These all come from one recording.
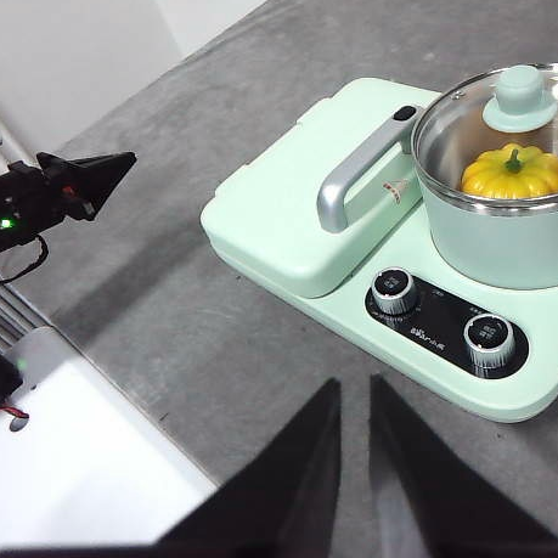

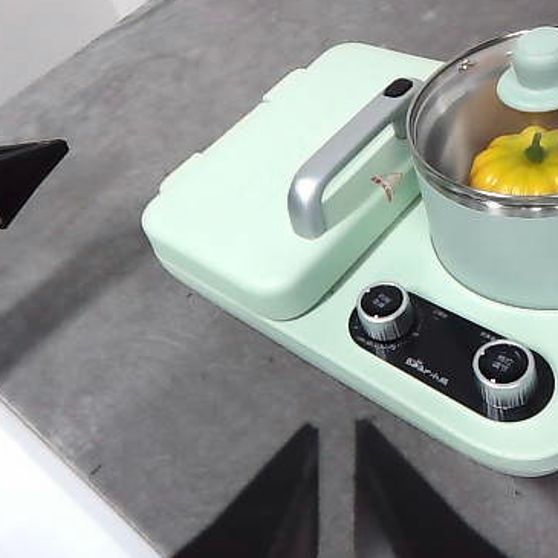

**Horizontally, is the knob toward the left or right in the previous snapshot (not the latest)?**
Right.

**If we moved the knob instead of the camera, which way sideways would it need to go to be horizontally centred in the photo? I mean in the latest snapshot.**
Left.

